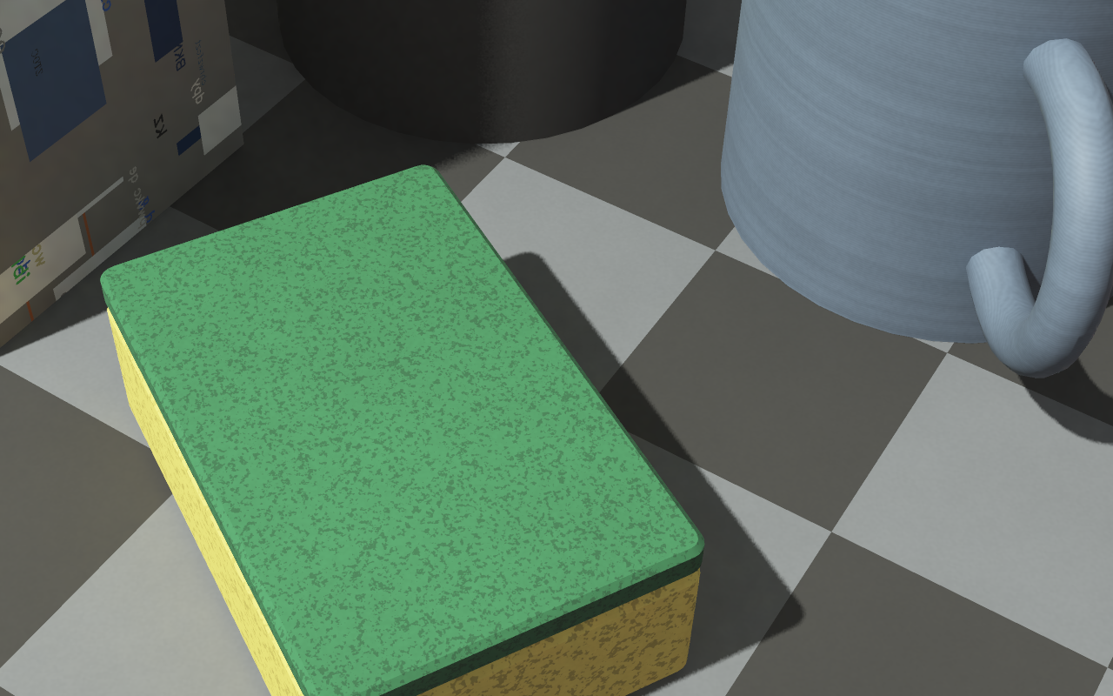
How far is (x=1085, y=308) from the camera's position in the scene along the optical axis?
0.854 feet

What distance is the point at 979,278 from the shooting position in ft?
0.99

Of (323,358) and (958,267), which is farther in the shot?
(958,267)

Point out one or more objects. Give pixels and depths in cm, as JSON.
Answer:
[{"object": "mug", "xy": [931, 165], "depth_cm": 29.1}]

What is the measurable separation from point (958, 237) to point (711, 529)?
0.217ft

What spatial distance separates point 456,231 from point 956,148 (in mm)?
83

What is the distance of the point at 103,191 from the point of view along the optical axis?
1.041 feet

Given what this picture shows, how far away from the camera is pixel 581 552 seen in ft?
0.81

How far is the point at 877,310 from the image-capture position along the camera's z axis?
0.32 m

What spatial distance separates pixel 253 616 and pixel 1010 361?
0.13 meters

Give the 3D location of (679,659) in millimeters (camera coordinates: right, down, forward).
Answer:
(19, 47, 267)

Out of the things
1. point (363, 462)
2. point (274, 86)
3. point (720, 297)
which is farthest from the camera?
point (274, 86)

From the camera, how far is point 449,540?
24.7cm

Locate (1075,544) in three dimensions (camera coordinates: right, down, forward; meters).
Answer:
(0.086, 0.032, 0.290)

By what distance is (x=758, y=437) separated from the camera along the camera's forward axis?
303mm

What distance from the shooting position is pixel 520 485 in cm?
25.3

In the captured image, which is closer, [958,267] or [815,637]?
[815,637]

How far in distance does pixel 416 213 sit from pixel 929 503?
0.10 meters
